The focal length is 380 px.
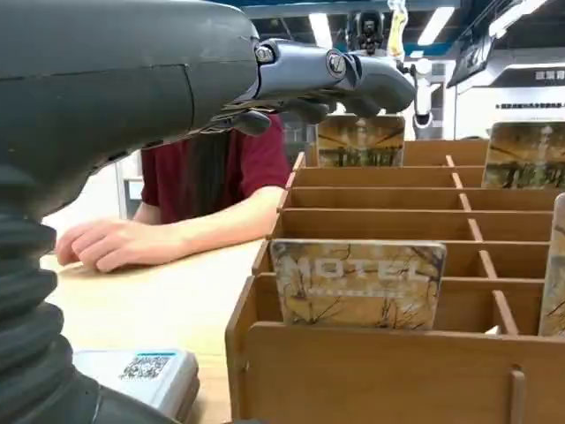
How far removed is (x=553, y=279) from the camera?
0.125 m

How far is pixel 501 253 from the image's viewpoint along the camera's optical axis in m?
0.149

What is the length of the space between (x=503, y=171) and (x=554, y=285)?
7.7cm

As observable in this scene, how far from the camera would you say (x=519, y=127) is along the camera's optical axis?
0.171 m

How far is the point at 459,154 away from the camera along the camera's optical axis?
0.229m

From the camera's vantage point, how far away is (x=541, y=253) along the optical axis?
14.5 centimetres

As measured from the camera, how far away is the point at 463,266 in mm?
154

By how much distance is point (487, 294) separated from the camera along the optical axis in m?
0.132

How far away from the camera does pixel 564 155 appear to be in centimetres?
17.4

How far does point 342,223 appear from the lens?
0.186 m

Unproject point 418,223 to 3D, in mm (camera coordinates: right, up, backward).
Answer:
(65, -5, -177)

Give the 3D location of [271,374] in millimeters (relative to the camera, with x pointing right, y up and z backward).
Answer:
(-4, -57, -132)

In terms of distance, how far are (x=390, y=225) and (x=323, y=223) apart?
3.3 centimetres

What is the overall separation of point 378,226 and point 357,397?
83 millimetres

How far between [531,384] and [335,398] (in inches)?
2.48

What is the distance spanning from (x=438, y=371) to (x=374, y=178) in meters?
0.124

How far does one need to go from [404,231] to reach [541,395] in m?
0.087

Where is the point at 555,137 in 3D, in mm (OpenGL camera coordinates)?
(132, 36, -170)
